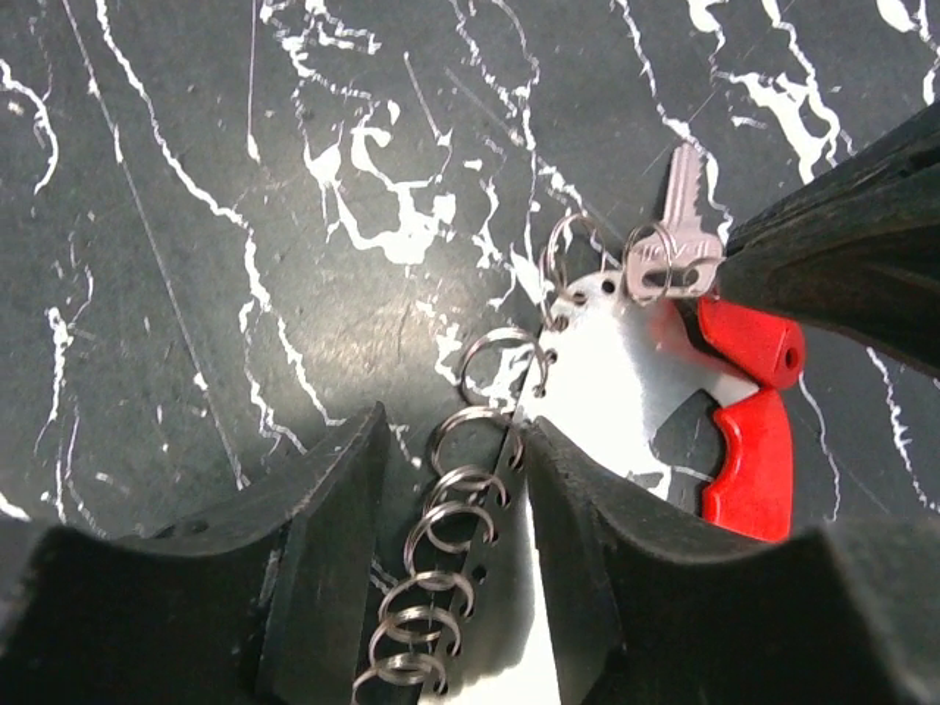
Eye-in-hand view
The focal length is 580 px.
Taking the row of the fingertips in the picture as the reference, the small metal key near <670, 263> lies above it.
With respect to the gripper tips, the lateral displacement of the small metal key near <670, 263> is 6.1 cm right.
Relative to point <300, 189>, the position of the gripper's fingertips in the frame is lower.
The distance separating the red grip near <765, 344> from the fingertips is 9.3 cm.
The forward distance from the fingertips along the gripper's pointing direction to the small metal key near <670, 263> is 4.4 cm.
